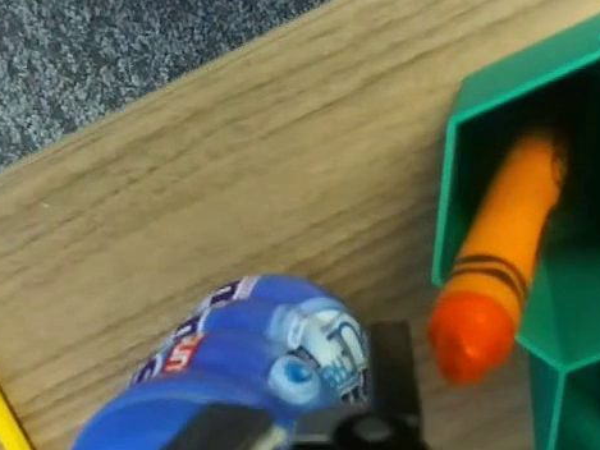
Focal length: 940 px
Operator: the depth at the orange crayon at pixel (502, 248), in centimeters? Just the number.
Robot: 17.0
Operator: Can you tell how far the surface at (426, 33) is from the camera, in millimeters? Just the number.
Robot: 252
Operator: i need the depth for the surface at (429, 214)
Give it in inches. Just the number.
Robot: 10.4
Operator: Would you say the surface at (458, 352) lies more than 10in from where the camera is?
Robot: No
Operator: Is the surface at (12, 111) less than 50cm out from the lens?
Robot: No
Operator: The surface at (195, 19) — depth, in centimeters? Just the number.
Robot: 104.3
